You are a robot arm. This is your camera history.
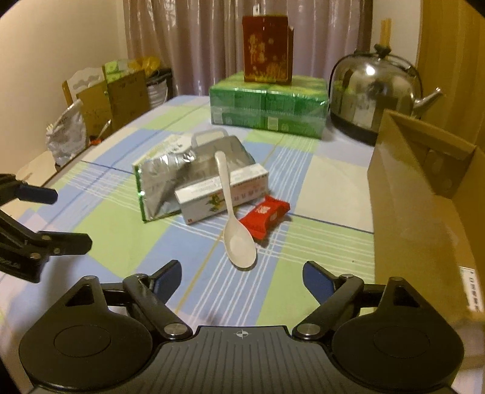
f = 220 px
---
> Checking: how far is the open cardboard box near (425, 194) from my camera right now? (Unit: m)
The depth is 0.133 m.
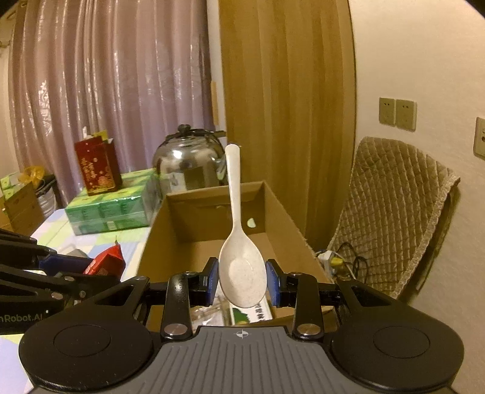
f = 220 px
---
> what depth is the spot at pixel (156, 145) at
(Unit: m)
Estimated at 1.456 m.
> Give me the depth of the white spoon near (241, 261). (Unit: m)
0.143 m, roughly.
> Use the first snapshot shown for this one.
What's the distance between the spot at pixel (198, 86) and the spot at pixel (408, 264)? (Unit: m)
~1.610 m
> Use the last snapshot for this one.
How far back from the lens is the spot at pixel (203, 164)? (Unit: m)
Approximately 0.593 m.
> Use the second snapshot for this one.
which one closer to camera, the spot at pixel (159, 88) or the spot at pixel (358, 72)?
The spot at pixel (358, 72) is the nearer one.
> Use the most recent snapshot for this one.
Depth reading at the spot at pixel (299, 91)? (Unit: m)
0.673 m.
